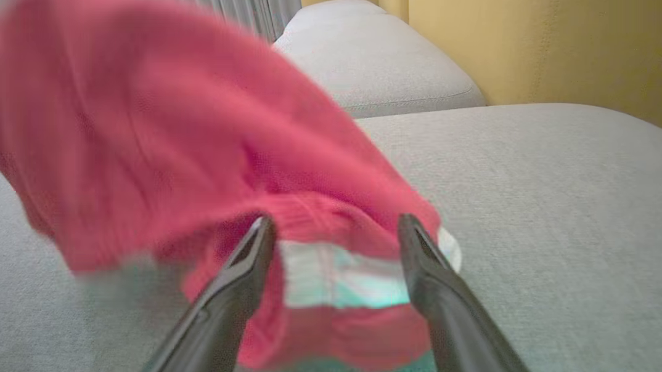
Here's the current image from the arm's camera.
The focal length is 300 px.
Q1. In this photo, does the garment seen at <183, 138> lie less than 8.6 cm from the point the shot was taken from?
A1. no

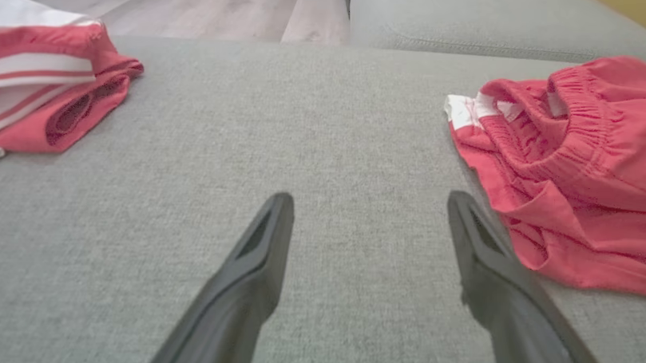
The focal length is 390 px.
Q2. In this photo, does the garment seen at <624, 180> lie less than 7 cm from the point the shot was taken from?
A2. no

